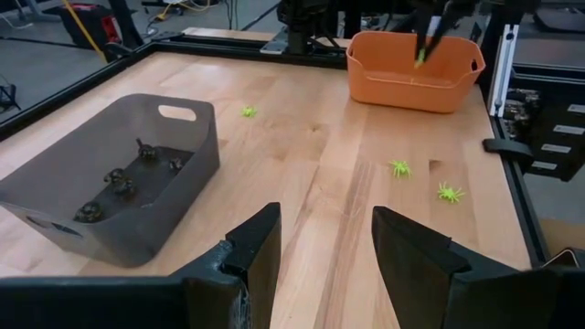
Q: For a narrow frame that holds only half the photo, right or left, which half should go in so the dark grey tray at [49, 187] is excluded?
A: Right
Q: If the image gets a direction arrow showing which way the green spider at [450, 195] must move to reach the gripper, does it point right or left?
A: Left
Q: To make more packing room between the gripper and the green spider, which direction should the green spider be pushed, as seen from the camera, left or right?
A: Right
